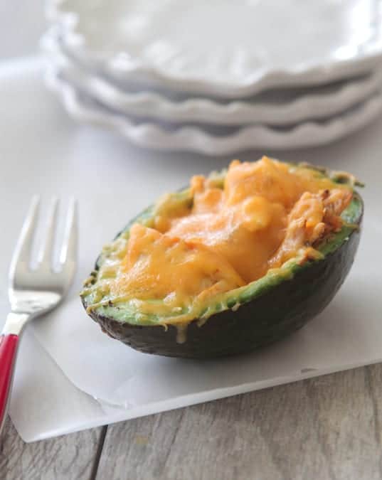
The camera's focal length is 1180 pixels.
- Work out how far the melted cheddar cheese near x=224, y=234 is from the camera's viewpoint.
A. 40.2 centimeters B. 21.5 centimeters
- A
- Which is the more distant of point x=83, y=138 and the baked avocado half near x=227, y=259?
A. point x=83, y=138 B. the baked avocado half near x=227, y=259
- A
- How far away from the viewer does the silver fork tines near x=44, y=276 sit?
A. 72.6 centimeters B. 17.8 centimeters C. 45.5 centimeters D. 28.5 centimeters
- C
